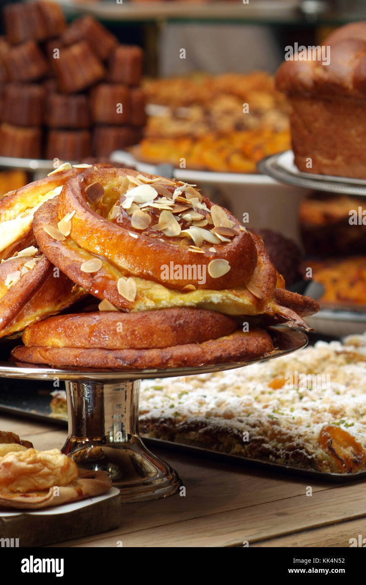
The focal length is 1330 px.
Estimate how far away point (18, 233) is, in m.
0.692
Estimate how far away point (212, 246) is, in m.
0.666
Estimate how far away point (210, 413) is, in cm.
81.2
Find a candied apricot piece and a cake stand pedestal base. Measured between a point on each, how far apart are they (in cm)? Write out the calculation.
Candied apricot piece: pixel (343, 448), depth ≈ 74.3 cm
Cake stand pedestal base: pixel (115, 439), depth ≈ 71.2 cm
Gap in the image plane ≈ 12.6 cm
Depth gap = 74.3 - 71.2 = 3.1 cm
Total distance = sqrt(gap in the image plane^2 + depth gap^2) = sqrt(12.6^2 + 3.1^2) = 13.0 cm
